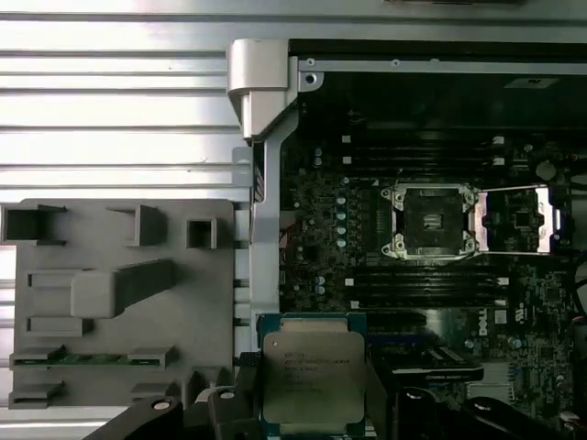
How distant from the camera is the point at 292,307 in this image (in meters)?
0.35

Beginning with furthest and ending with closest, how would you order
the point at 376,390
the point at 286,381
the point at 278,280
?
1. the point at 278,280
2. the point at 286,381
3. the point at 376,390

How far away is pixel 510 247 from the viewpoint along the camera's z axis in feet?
1.18

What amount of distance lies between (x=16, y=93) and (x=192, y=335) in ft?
1.02

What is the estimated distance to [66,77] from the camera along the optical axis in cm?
37.8

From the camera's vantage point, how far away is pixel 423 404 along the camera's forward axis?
0.10 metres

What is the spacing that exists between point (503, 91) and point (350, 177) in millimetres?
145

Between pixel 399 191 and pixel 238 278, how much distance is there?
18.3 centimetres

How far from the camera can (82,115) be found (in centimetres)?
37.7

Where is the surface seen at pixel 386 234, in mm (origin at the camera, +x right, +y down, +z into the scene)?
(93, 10, 357)

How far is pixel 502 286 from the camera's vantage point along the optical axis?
35.7cm

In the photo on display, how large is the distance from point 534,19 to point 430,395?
454 millimetres

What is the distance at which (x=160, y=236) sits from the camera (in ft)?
1.21

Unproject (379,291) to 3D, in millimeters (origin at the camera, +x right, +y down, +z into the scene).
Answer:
(85, 65, 354)

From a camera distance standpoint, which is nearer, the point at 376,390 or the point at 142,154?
the point at 376,390

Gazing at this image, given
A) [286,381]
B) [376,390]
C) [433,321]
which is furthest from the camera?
[433,321]

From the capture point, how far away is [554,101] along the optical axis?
0.934 feet

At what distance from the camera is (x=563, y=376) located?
0.36 metres

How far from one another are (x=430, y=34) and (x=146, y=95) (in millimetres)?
311

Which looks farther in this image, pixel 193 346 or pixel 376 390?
pixel 193 346

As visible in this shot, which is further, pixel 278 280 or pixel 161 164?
pixel 161 164

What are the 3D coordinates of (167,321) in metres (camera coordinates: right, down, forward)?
(-0.125, 0.098, 0.365)

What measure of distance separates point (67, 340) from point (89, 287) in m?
0.18
